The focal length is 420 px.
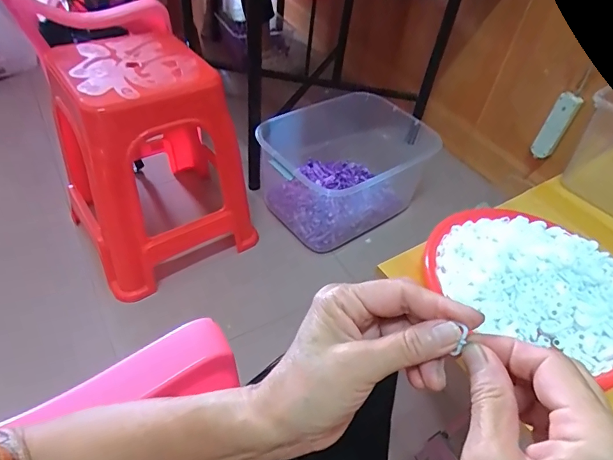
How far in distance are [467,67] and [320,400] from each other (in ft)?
4.116

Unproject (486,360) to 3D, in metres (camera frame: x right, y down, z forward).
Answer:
(0.090, 0.065, 0.212)

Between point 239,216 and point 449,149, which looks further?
point 449,149

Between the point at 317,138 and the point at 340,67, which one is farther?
the point at 340,67

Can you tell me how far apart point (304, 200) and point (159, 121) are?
1.459ft

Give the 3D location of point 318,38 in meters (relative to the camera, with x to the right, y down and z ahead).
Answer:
(0.044, -0.720, 1.583)

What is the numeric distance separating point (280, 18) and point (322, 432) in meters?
1.717

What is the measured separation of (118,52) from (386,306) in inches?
32.57

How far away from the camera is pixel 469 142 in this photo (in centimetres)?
134.5

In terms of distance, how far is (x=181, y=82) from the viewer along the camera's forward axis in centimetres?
80.9

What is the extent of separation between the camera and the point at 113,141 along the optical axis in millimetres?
820

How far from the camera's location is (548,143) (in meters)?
1.126

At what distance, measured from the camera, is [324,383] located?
0.722 ft

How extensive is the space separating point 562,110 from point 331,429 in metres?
1.130

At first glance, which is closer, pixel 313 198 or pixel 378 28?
pixel 313 198

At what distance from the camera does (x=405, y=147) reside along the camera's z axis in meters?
1.520

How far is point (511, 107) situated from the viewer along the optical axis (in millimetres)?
1201

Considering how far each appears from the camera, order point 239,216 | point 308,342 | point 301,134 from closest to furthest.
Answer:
1. point 308,342
2. point 239,216
3. point 301,134

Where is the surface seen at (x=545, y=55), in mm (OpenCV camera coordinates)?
(611, -446, 1078)

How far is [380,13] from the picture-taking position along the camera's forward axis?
1393 mm

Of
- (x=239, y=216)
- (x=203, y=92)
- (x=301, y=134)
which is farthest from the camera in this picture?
(x=301, y=134)

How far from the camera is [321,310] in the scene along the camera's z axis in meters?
0.245

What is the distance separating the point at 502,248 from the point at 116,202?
2.944ft
